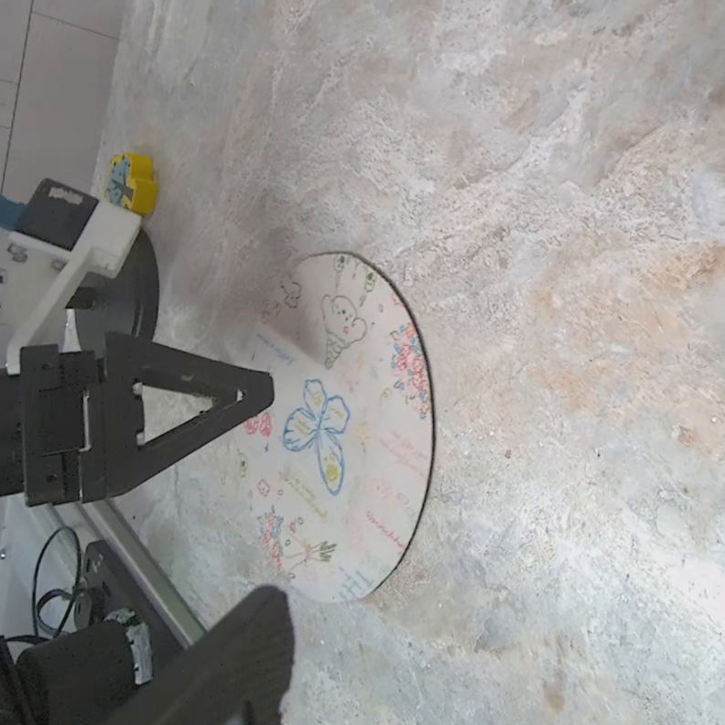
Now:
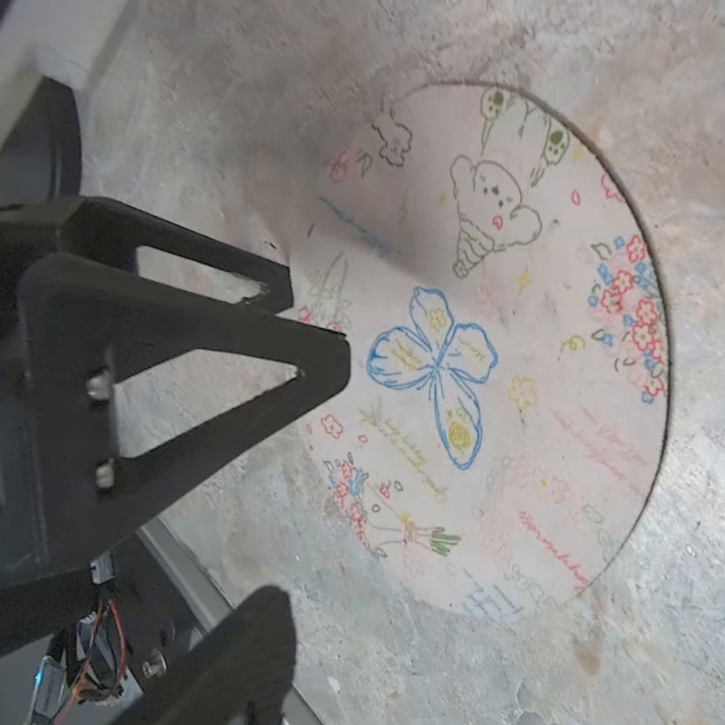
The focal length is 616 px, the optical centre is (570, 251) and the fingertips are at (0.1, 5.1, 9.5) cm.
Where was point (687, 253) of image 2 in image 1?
[611, 378]
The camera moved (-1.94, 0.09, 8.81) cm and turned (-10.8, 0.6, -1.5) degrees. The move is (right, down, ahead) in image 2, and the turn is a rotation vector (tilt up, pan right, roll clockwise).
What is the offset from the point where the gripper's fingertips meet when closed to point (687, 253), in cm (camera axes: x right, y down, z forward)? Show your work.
Same point in image 1: (611, 378)
Lens distortion: small
Without the rotation = (611, 378) rotated by (10.8, -0.6, 1.5) degrees = (602, 261)
Parallax in x = 602 - 687 = -85 px
Pixels from centre = 602 - 570 = 32 px
Depth = (focal length * move right - pixels from centre * move ahead) / parallax = (616 * (-1.94) - 32 * 8.81) / (-85) = (-1195.04 - 281.92) / (-85) = -1476.96 / (-85) = 17.4 cm
Right of the camera = (x - centre x) * depth / focal length = (687 - 570) * 17.4 / 616 = 3.3 cm
Down from the camera = (y - centre y) * depth / focal length = (253 - 251) * 17.4 / 616 = 0.1 cm
From the fingertips = (right, down, depth) - fingertips = (3.3, 0.1, 17.4) - (0.1, 5.1, 9.5) = (3.2, -5.0, 7.9) cm
Would closing now pinch that exact spot? no
